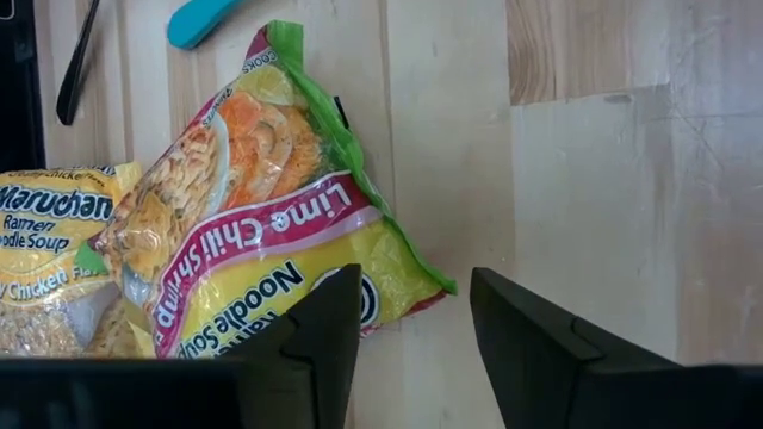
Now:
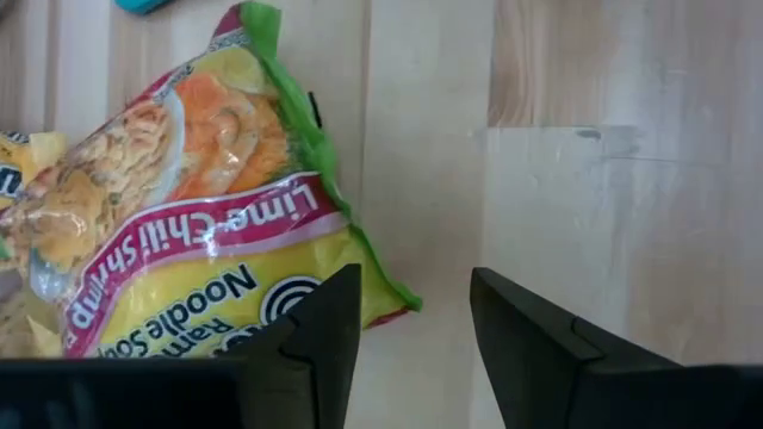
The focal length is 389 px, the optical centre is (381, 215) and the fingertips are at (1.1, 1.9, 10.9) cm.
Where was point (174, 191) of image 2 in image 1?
[225, 201]
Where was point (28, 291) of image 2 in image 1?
[125, 298]
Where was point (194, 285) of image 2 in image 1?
[250, 283]
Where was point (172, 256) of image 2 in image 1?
[229, 259]
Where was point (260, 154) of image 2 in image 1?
[295, 160]
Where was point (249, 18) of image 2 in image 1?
[275, 37]
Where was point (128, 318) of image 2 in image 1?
[199, 316]
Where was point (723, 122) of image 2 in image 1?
out of view
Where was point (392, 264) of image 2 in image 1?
[428, 250]
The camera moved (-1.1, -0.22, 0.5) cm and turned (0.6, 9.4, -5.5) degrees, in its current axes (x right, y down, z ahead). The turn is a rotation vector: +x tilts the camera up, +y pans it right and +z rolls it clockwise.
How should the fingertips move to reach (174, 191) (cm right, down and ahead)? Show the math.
Match in image 1: (225, 201)
Lens distortion: small
With the camera's turn undone = (225, 201) rotated by (-0.6, -9.4, 5.5) degrees = (147, 185)
Parallax in x = 147 − 174 = -27 px
Pixels from centre = 147 − 381 = -234 px
Depth = (focal length × move right − pixels from centre × move ahead) / parallax = (389 × (-1.1) − (-234) × 0.5) / (-27) = (-427.9 − (-117)) / (-27) = -310.9 / (-27) = 11.5 cm
Right of the camera = (x − centre x) × depth / focal length = (174 − 381) × 11.5 / 389 = -6.1 cm
Down from the camera = (y − centre y) × depth / focal length = (191 − 215) × 11.5 / 389 = -0.7 cm
Offset = (right, down, depth) − fingertips = (-6.1, -0.7, 11.5) − (1.1, 1.9, 10.9) = (-7.2, -2.6, 0.6) cm
If I closed now, would that point be between the fingertips? no
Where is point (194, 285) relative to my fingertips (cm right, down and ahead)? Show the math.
Match in image 1: (250, 283)
Lens distortion: small
With the camera's turn undone = (250, 283) rotated by (-0.6, -9.4, 5.5) degrees = (167, 275)
Parallax in x = 167 − 194 = -27 px
Pixels from centre = 167 − 381 = -214 px
Depth = (focal length × move right − pixels from centre × move ahead) / parallax = (389 × (-1.1) − (-214) × 0.5) / (-27) = (-427.9 − (-107)) / (-27) = -320.9 / (-27) = 11.9 cm
Right of the camera = (x − centre x) × depth / focal length = (194 − 381) × 11.9 / 389 = -5.7 cm
Down from the camera = (y − centre y) × depth / focal length = (285 − 215) × 11.9 / 389 = 2.1 cm
Offset = (right, down, depth) − fingertips = (-5.7, 2.1, 11.9) − (1.1, 1.9, 10.9) = (-6.8, 0.2, 1.0) cm
If I closed now, would that point be between the fingertips? no
